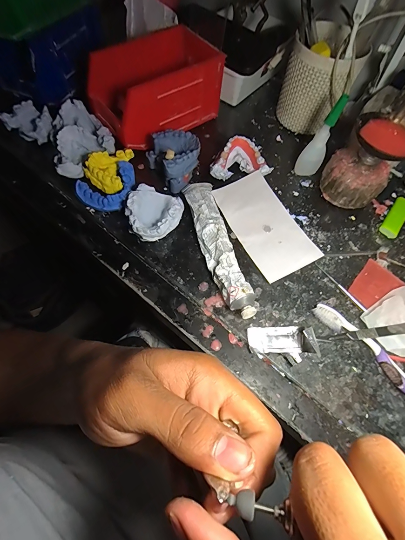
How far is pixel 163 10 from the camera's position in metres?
0.400

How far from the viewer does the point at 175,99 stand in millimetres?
369

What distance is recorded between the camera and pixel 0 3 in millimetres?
326

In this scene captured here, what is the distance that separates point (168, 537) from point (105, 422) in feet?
0.516

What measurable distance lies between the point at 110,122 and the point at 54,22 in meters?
0.157

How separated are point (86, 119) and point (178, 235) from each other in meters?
0.219

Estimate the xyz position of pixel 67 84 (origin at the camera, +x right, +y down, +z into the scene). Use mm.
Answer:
(-204, -280, 417)

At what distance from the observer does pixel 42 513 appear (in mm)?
185

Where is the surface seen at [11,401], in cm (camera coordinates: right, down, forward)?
(-18.0, 12.4, 26.0)

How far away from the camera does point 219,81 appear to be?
38.9 cm

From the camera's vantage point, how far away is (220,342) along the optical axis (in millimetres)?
288

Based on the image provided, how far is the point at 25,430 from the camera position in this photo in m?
0.264

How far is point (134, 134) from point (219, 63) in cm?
14.7

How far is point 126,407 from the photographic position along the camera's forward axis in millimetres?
130

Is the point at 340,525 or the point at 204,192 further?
the point at 204,192

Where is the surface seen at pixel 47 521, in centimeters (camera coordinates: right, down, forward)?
(-10.3, 16.8, 18.4)

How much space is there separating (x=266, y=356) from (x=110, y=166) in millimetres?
304

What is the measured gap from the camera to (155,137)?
354 mm

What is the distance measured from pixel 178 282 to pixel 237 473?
0.215m

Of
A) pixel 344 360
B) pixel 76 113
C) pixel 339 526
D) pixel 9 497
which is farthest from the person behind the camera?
pixel 76 113

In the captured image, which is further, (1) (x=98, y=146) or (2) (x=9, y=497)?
(1) (x=98, y=146)

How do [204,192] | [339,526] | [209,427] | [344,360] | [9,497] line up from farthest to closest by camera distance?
[204,192]
[344,360]
[9,497]
[209,427]
[339,526]

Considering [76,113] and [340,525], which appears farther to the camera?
[76,113]
